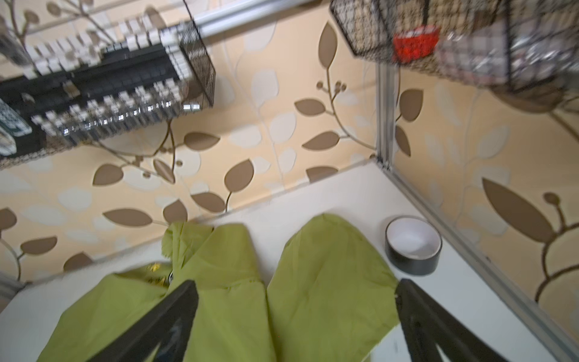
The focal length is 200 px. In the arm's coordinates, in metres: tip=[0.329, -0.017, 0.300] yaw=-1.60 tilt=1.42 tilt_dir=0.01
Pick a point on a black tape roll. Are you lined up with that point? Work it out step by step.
Black tape roll: at (412, 245)
Going straight down, the gripper lands: below the picture
Gap right in the picture ≈ 0.150 m
Gap up in the picture ≈ 0.175 m
Picture right, in the arm's axes = (cos(yaw), sin(yaw)) = (cos(-1.60), sin(-1.60)) = (-0.029, -1.000)
Picture up, in the arm's axes = (-sin(yaw), cos(yaw)) = (1.000, -0.029)
Move = gap right · picture right + gap up · picture up = 0.150 · (-0.029, -1.000) + 0.175 · (1.000, -0.029) = (0.171, -0.155) m
Goal = tip + move = (0.329, -0.017) + (0.171, -0.155) = (0.500, -0.172) m
Distance to move = √(0.171² + (-0.155)²) = 0.231 m
Lined up (within 0.02 m)? 0.231 ≥ 0.02, so no
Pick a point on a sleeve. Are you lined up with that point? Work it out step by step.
Sleeve: at (329, 282)
Going straight down, the gripper lands: below the picture
Gap right in the picture ≈ -0.005 m
Gap up in the picture ≈ 0.131 m
Picture right, in the arm's axes = (cos(yaw), sin(yaw)) = (cos(-1.60), sin(-1.60)) = (-0.029, -1.000)
Picture up, in the arm's axes = (-sin(yaw), cos(yaw)) = (1.000, -0.029)
Move = gap right · picture right + gap up · picture up = -0.005 · (-0.029, -1.000) + 0.131 · (1.000, -0.029) = (0.131, 0.001) m
Goal = tip + move = (0.329, -0.017) + (0.131, 0.001) = (0.460, -0.016) m
Distance to move = √(0.131² + 0.001²) = 0.131 m
Lined up (within 0.02 m)? 0.131 ≥ 0.02, so no
